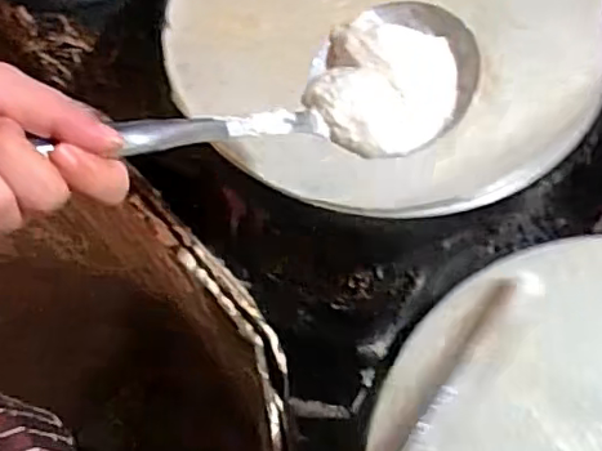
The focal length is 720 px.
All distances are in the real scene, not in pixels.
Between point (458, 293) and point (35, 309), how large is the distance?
116.8cm

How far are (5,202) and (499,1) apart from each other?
0.511 meters

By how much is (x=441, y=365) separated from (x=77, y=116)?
30.6 centimetres

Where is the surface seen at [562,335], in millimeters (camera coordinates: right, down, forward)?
(175, 75, 501)

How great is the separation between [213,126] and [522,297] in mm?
267

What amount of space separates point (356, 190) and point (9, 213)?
1.119ft

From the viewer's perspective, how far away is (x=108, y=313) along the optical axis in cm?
145.8

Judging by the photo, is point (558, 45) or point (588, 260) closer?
point (588, 260)

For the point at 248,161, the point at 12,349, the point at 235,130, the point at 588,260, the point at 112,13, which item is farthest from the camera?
the point at 12,349

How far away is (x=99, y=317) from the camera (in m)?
1.451

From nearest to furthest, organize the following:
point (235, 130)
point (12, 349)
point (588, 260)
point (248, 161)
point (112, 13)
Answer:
point (235, 130) < point (588, 260) < point (248, 161) < point (112, 13) < point (12, 349)

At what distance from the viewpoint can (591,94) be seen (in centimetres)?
61.5

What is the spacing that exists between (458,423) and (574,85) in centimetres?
31.0

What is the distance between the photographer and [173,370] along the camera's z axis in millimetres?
1383

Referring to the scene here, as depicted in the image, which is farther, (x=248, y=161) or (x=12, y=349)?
(x=12, y=349)

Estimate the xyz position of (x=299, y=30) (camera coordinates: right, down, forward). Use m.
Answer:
(-0.003, -0.171, 0.631)

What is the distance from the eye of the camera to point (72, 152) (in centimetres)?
29.1

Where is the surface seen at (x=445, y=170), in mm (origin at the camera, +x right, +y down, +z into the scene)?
(114, -44, 586)

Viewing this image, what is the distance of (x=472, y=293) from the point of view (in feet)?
1.714

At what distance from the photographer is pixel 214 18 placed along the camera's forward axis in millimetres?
640

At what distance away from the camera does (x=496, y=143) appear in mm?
593

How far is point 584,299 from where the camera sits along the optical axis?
0.514 meters

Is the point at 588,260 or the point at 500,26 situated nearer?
the point at 588,260
